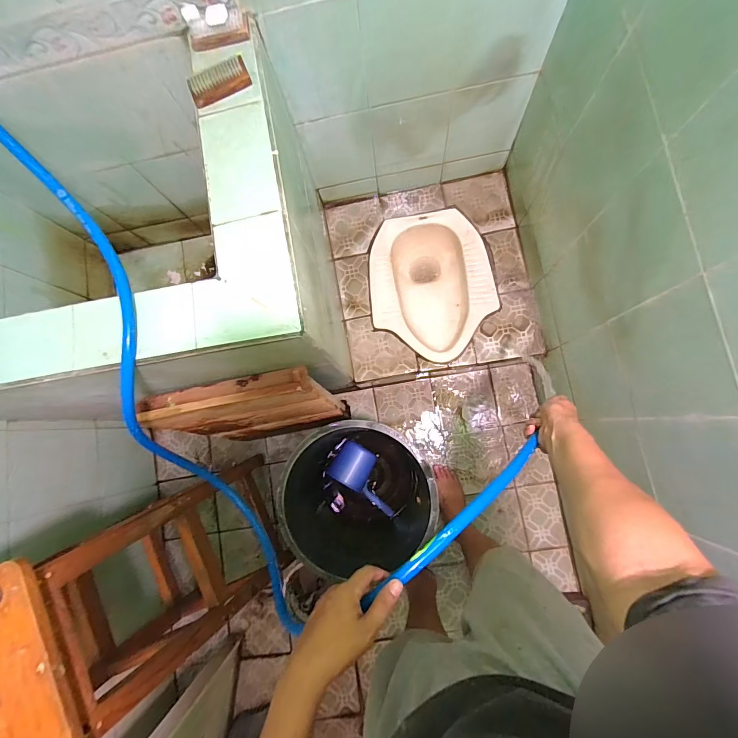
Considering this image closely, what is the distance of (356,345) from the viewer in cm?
119.9

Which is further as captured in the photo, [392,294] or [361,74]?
[392,294]

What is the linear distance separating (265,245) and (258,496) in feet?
2.886

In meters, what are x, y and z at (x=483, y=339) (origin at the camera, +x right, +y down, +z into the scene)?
(0.356, -0.091, 1.162)

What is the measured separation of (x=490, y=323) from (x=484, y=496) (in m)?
0.763

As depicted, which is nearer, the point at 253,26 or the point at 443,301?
the point at 253,26

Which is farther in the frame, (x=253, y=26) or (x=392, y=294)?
(x=392, y=294)

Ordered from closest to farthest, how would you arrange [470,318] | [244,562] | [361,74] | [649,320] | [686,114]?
[686,114] → [649,320] → [361,74] → [470,318] → [244,562]

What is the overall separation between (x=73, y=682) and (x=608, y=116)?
1253mm

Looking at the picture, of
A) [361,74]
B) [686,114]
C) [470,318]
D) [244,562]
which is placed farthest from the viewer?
[244,562]

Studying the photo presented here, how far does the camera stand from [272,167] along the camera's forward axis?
0.612 meters

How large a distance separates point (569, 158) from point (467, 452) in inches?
34.55

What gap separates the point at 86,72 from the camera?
748 mm

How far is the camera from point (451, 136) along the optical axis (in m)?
1.079

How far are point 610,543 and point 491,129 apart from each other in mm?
1128

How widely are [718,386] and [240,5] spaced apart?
3.256 feet

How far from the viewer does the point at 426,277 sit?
1309 millimetres

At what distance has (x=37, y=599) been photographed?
19.92 inches

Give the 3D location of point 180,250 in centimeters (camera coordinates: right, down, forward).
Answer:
(-67.6, -42.4, 134.1)

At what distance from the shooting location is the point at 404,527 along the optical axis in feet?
3.874

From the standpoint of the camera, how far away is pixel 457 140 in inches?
43.10

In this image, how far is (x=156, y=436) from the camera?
1.377 meters

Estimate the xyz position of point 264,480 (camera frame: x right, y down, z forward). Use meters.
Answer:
(-0.368, 0.392, 1.313)
